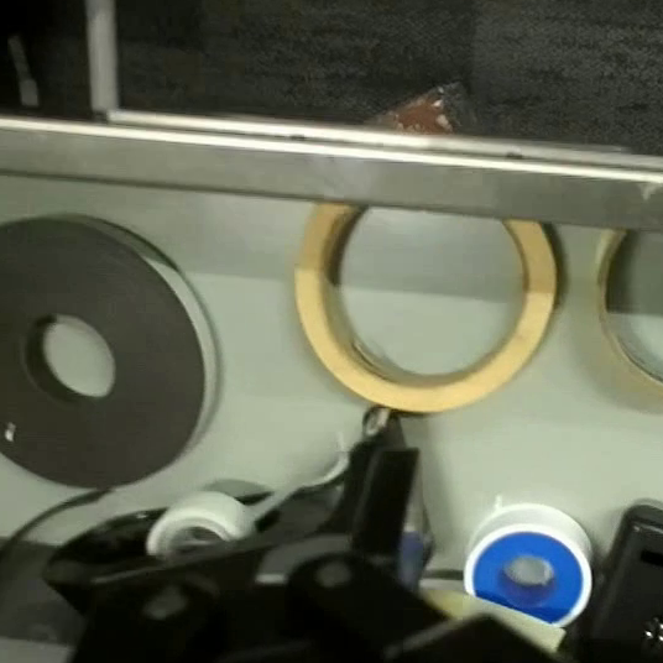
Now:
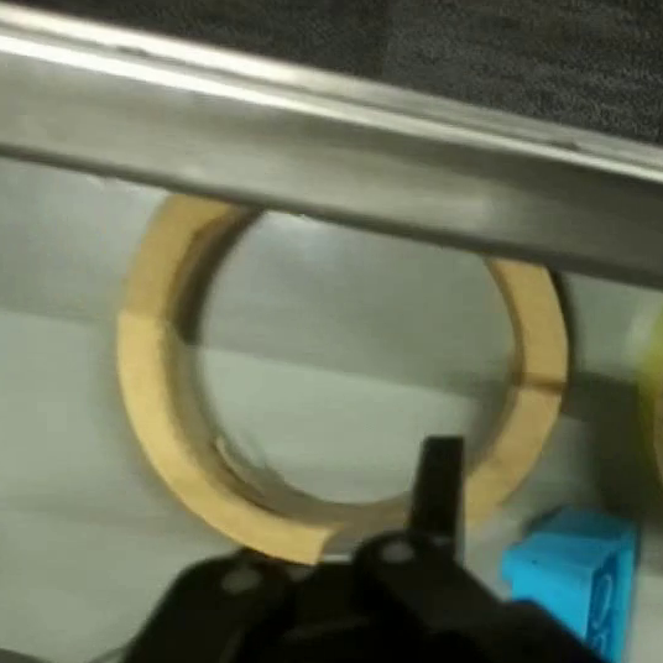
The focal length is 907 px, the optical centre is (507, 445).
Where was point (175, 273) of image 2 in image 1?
[322, 245]
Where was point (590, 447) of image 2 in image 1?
[577, 329]
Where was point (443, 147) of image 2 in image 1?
[453, 163]
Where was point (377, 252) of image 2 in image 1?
[436, 221]
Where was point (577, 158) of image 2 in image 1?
[514, 166]
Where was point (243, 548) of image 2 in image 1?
[374, 408]
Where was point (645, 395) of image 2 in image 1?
[603, 292]
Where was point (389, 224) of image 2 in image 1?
[430, 206]
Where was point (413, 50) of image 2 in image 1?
[499, 31]
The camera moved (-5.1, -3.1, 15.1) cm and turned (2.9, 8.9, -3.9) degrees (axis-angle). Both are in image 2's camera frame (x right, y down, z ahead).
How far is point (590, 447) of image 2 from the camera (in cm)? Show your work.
Match in image 1: (577, 329)
Lens distortion: small
Corrected for the turn = (577, 329) rotated by (-2.9, -8.9, 3.9) degrees = (442, 376)
Parallax in x = 442 − 590 = -148 px
Pixels from centre = 442 − 507 = -65 px
Depth = (focal length × move right − pixels from centre × move ahead) / parallax = (907 × (-5.1) − (-65) × 15.1) / (-148) = (-4625.7 − (-981.5)) / (-148) = -3644.2 / (-148) = 24.6 cm
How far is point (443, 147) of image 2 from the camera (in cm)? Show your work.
Match in image 1: (453, 163)
Lens distortion: small
Corrected for the turn = (453, 163) rotated by (-2.9, -8.9, 3.9) degrees = (329, 200)
Parallax in x = 329 − 443 = -114 px
Pixels from centre = 329 − 507 = -178 px
Depth = (focal length × move right − pixels from centre × move ahead) / parallax = (907 × (-5.1) − (-178) × 15.1) / (-114) = (-4625.7 − (-2687.8)) / (-114) = -1937.9 / (-114) = 17.0 cm
